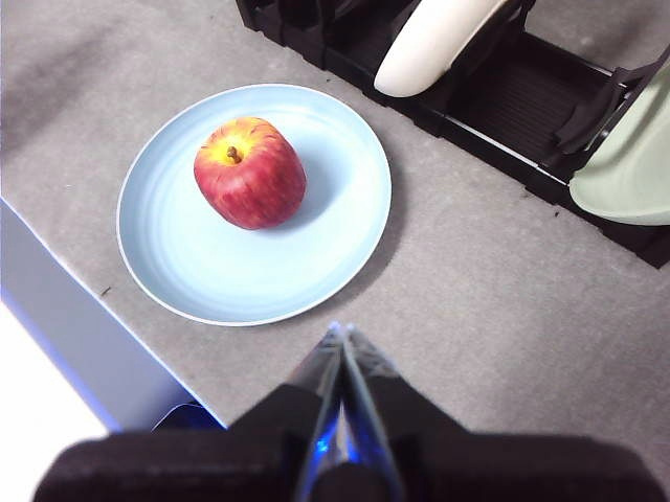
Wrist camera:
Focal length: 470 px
[INFO] the apple at pixel (247, 169) distance from viewpoint: 29.5 cm.
[INFO] the blue plate at pixel (217, 272) range from camera: 33.9 cm.
[INFO] the blue plate at pixel (217, 272)_width: 19.9 cm.
